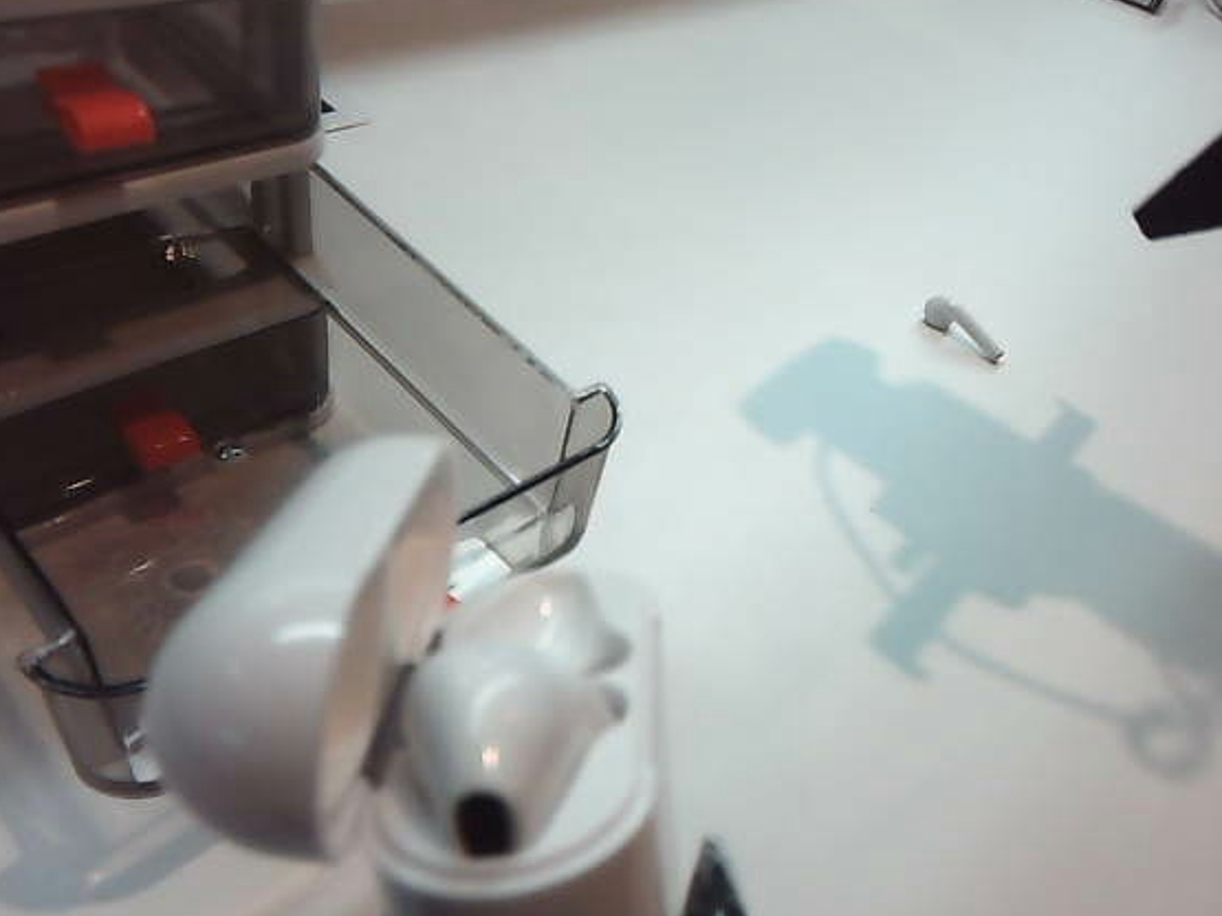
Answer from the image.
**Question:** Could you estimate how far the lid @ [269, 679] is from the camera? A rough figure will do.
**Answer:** 6 cm.

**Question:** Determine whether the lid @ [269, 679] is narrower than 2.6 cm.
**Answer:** Yes.

